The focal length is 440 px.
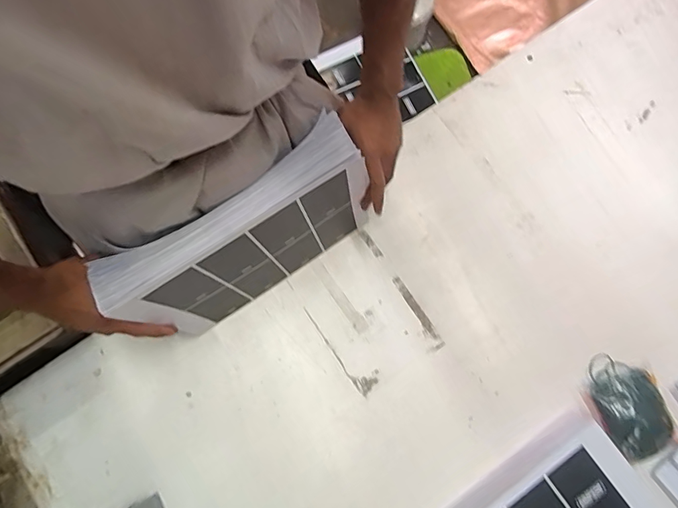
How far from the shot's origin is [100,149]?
31.3cm

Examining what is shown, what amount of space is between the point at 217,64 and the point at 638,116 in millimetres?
748

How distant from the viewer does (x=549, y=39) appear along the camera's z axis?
2.535 feet

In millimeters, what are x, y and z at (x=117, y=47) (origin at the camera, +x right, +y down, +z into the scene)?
(-121, -113, 250)

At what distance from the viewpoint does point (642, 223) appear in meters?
0.696

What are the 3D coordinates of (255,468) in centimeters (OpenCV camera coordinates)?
(-12.2, 31.7, 65.6)

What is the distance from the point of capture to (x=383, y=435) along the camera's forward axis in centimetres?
65.1

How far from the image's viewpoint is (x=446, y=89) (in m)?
0.985

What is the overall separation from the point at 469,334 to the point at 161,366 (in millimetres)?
479

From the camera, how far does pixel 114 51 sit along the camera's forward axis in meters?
0.251

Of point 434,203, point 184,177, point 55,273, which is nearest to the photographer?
point 184,177

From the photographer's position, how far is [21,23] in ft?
0.701

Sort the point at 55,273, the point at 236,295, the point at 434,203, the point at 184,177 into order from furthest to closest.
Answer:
the point at 434,203, the point at 236,295, the point at 55,273, the point at 184,177

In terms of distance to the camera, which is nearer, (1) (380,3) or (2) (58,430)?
(1) (380,3)

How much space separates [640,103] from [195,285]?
0.790 meters

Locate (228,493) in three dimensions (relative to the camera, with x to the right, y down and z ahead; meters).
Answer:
(-0.159, 0.347, 0.648)

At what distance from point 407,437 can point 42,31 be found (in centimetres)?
62.2

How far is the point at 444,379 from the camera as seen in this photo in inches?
26.20

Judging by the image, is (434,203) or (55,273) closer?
(55,273)

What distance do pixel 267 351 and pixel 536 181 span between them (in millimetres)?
524

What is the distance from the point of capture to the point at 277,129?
18.55 inches

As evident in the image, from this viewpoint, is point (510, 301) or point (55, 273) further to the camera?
point (510, 301)

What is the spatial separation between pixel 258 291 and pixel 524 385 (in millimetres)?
433
